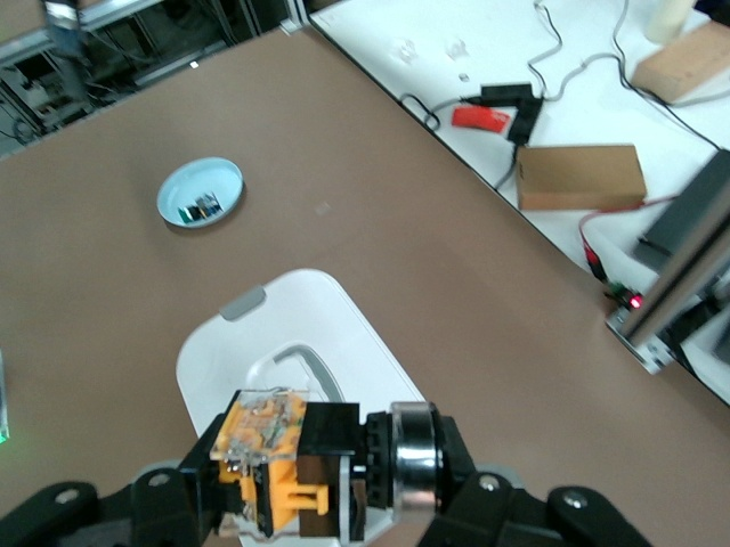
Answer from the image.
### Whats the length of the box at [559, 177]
21.2 cm.

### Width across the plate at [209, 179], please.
18.5 cm.

